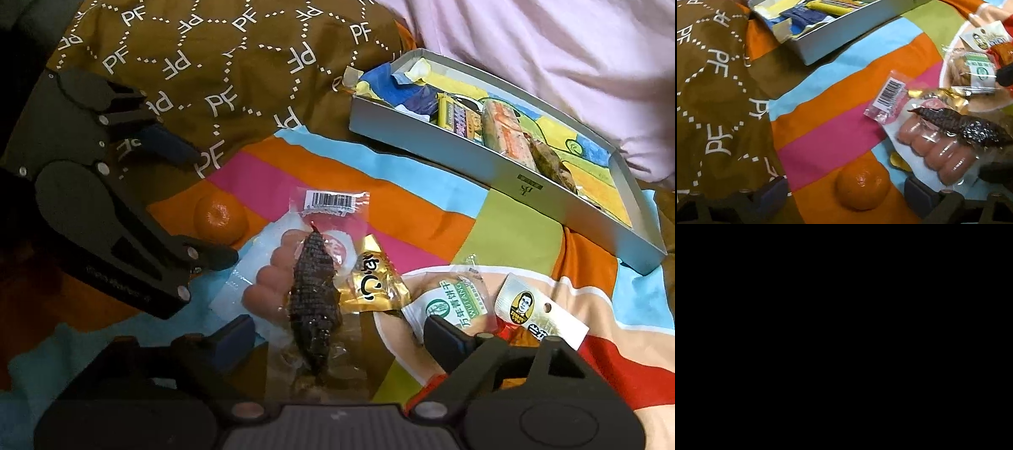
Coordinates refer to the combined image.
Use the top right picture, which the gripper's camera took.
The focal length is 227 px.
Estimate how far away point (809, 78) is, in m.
0.25
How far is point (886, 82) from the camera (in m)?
0.19
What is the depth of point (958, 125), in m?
0.15
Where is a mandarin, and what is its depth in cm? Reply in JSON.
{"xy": [862, 190], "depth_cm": 14.3}
